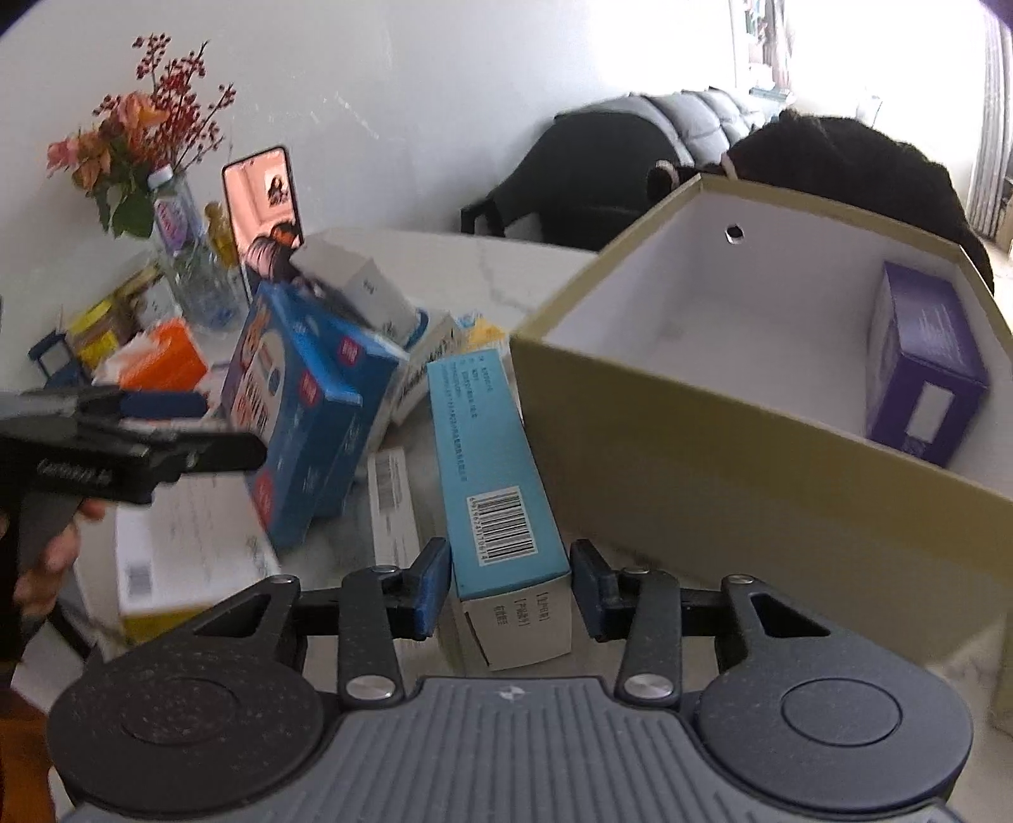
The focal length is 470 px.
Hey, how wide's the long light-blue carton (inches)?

1.3 in

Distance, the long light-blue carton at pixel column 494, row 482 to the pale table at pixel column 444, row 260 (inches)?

18.0 in

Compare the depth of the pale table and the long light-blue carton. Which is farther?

the pale table

